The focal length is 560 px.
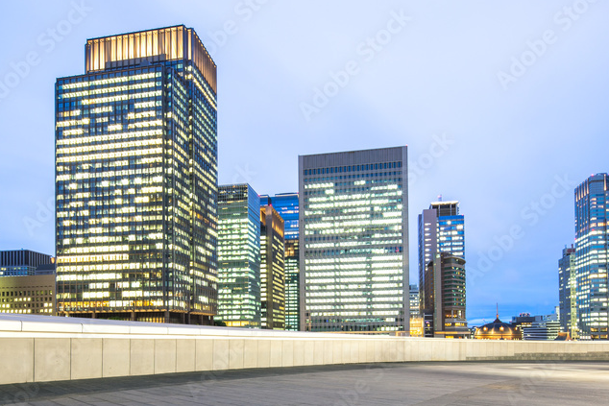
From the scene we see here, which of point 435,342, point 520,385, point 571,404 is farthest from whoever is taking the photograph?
point 435,342

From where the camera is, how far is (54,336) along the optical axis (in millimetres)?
13422

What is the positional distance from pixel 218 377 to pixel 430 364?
13.4 metres

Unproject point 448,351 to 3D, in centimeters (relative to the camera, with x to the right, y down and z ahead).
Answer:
(727, 761, 2868)

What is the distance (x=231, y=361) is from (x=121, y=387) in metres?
6.78

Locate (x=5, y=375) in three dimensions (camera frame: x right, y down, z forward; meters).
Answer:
(-6.58, 3.81, 12.10)

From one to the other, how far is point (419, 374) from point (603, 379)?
5.56m

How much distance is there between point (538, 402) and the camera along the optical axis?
11.6m

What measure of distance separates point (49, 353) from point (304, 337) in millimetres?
11401

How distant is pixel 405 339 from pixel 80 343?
17.1 meters

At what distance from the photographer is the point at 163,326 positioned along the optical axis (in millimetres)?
16945

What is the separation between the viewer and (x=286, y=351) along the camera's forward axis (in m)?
21.6

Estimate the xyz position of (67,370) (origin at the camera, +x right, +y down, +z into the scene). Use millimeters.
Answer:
(-5791, 4100, 13501)

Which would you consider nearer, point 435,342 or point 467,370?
point 467,370

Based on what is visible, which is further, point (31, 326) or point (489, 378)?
point (489, 378)

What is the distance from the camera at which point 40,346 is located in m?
13.1

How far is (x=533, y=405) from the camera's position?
36.5 ft

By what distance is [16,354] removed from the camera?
12.4m

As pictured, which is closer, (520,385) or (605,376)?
(520,385)

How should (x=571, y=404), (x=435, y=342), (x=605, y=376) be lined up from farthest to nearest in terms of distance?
(x=435, y=342), (x=605, y=376), (x=571, y=404)

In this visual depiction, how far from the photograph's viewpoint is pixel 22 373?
40.9 feet

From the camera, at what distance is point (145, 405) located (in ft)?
32.5

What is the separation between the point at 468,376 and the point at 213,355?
334 inches
